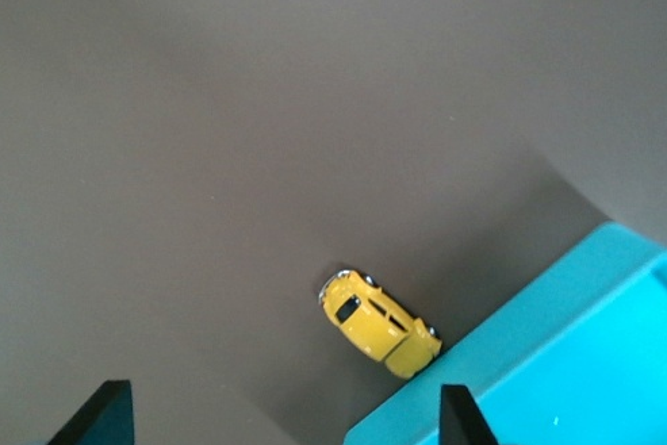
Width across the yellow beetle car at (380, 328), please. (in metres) About 0.047 m.
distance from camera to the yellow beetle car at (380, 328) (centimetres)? Approximately 41.1 cm.
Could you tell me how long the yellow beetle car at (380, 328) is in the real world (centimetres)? 10.6 cm.
